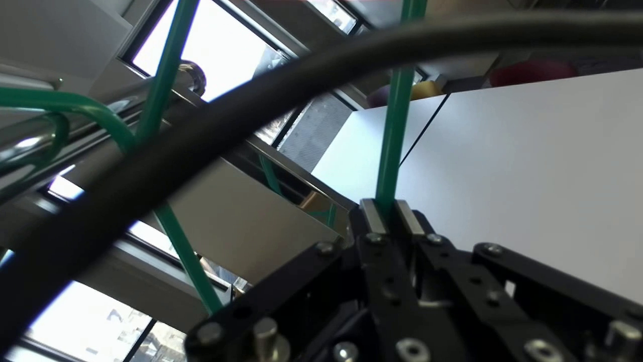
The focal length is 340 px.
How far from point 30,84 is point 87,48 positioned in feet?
1.205

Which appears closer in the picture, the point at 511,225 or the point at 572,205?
the point at 572,205

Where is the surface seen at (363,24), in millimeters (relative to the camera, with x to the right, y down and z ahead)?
(514, -1686, 3713)

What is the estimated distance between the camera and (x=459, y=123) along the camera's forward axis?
1.571 m

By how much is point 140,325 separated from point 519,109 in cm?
400.7

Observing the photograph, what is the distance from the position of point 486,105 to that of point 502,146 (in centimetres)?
31.5

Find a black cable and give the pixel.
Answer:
(251,106)

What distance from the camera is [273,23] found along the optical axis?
317.0 cm

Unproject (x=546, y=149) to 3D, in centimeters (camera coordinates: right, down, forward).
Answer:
(71.2, -9.7, 106.5)

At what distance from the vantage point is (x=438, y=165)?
151.5 cm

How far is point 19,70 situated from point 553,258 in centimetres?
205.8

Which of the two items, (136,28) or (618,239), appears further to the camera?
(136,28)

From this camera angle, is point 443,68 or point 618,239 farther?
point 443,68

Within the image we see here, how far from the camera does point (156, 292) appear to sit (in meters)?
3.383

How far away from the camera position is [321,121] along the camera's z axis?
3.763m

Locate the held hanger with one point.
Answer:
[391,151]

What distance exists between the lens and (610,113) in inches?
37.34

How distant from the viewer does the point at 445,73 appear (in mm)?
3633

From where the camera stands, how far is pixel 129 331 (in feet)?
12.043
